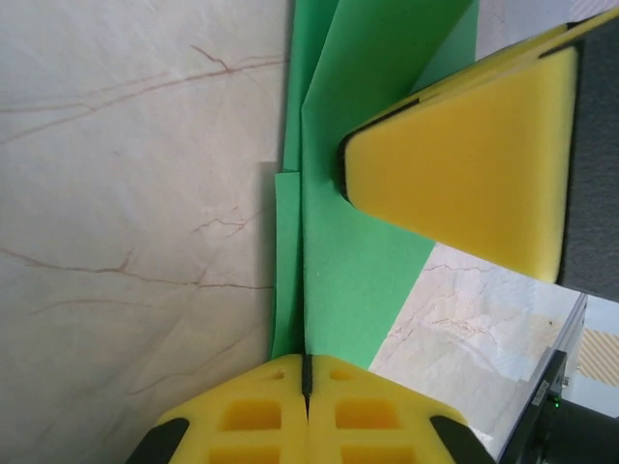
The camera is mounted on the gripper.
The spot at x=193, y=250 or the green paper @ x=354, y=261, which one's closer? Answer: The spot at x=193, y=250
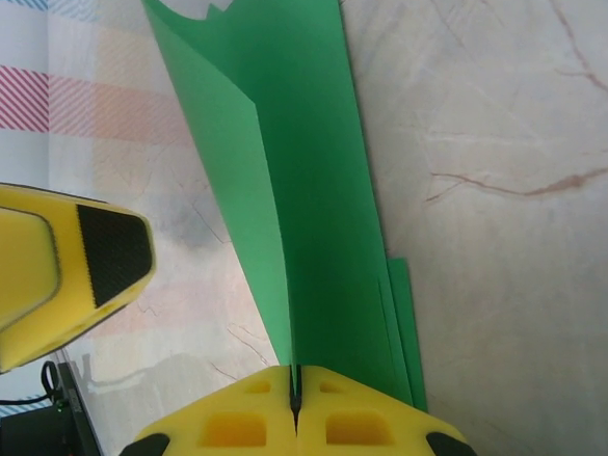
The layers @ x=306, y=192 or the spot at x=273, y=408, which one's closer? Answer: The spot at x=273, y=408
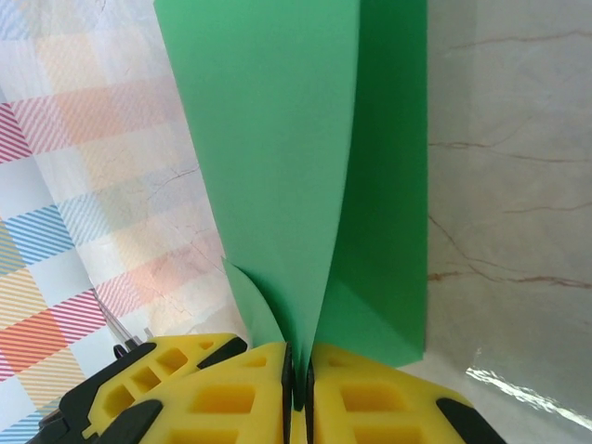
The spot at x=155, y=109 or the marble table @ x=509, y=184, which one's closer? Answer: The marble table @ x=509, y=184
